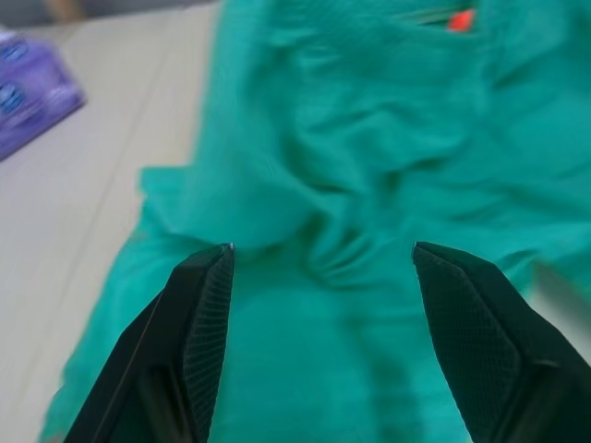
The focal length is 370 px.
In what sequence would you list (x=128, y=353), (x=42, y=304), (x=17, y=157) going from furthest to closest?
(x=17, y=157)
(x=42, y=304)
(x=128, y=353)

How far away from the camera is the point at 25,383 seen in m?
0.18

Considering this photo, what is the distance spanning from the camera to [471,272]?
0.07m

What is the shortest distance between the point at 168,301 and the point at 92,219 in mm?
216

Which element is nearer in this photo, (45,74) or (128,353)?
(128,353)

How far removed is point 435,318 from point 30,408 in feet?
0.61

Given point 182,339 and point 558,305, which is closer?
point 182,339

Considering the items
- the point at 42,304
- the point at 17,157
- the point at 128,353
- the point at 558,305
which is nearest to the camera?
the point at 128,353

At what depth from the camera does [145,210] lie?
0.810ft

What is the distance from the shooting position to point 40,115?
1.105 feet

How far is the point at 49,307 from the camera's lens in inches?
8.17

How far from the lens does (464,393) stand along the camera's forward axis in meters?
0.08

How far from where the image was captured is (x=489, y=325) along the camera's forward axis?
66 millimetres

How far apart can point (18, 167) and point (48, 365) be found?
20.0 centimetres

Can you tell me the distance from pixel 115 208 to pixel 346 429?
0.21 metres

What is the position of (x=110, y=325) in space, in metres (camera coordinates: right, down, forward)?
(-0.098, 0.054, 0.192)

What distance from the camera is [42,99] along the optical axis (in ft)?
1.10

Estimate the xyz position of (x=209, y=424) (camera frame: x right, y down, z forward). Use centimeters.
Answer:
(-1.8, 4.1, 7.5)

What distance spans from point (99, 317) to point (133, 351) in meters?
0.16

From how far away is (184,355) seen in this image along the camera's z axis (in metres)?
0.06

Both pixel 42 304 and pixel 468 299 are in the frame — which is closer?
pixel 468 299

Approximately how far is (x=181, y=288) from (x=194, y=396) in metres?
0.02

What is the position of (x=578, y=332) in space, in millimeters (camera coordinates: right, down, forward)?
(114, 43, 144)
